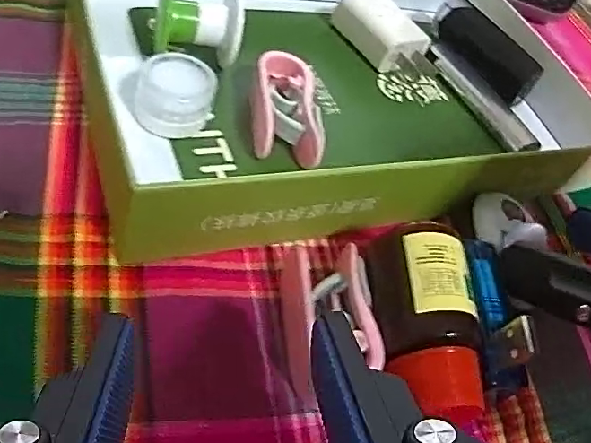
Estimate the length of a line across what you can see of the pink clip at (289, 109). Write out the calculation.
Physical size ≈ 2.3 cm
Edge pixels: (251, 112), (316, 108)
Size in pixels = √((316 - 251)² + (112 - 108)²) = 65 px
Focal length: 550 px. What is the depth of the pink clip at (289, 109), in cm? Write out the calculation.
Distance from the camera = focal length × physical size / size in pixels = 550 × 2.3 / 65 = 19.5 cm
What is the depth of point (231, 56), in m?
0.206
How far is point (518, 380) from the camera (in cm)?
13.8
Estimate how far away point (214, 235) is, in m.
0.157
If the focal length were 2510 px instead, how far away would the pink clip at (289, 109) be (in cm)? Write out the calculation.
Distance from the camera = focal length × physical size / size in pixels = 2510 × 2.3 / 65 = 88.8 cm
